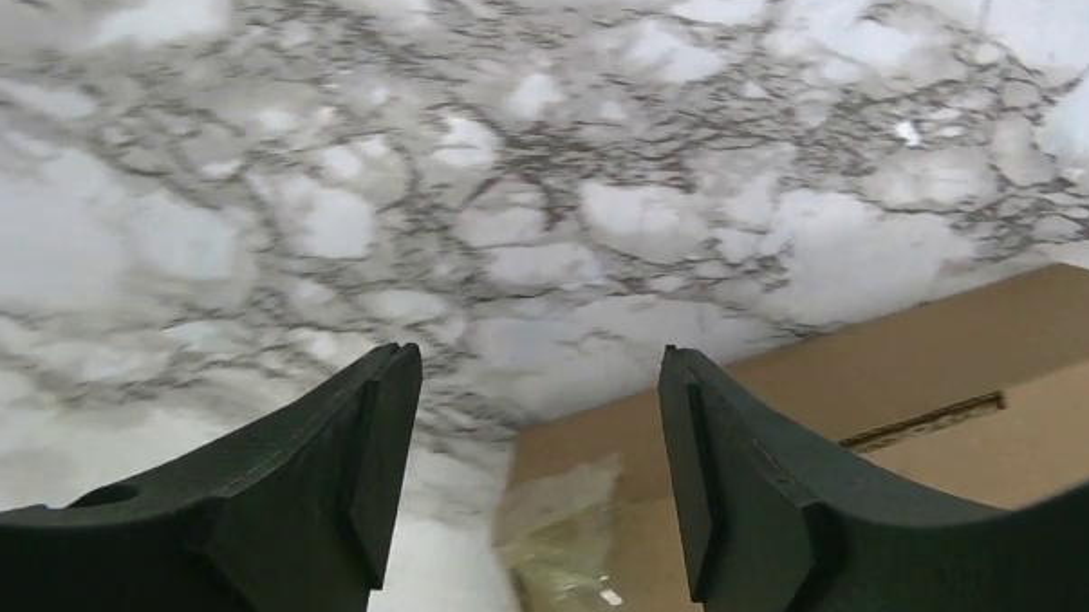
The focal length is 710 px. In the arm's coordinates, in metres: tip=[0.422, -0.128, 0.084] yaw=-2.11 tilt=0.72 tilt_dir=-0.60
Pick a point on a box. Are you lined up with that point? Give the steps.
Box: pixel (994, 392)
Where the gripper would land if it went straight down: (534, 301)
Offset right in the picture ≈ 0.106 m
Offset up in the picture ≈ -0.010 m
Picture right, in the arm's axes = (cos(yaw), sin(yaw)) = (cos(-2.11), sin(-2.11)) = (-0.513, -0.858)
Picture up, in the arm's axes = (-sin(yaw), cos(yaw)) = (0.858, -0.513)
Move = offset right × picture right + offset up × picture up = 0.106 × (-0.513, -0.858) + (-0.010) × (0.858, -0.513) = (-0.063, -0.086) m
New position = tip + move = (0.422, -0.128) + (-0.063, -0.086) = (0.359, -0.214) m
Length of the move = √((-0.063)² + (-0.086)²) = 0.107 m
Lined up (within 0.02 m)? 0.107 ≥ 0.02, so no
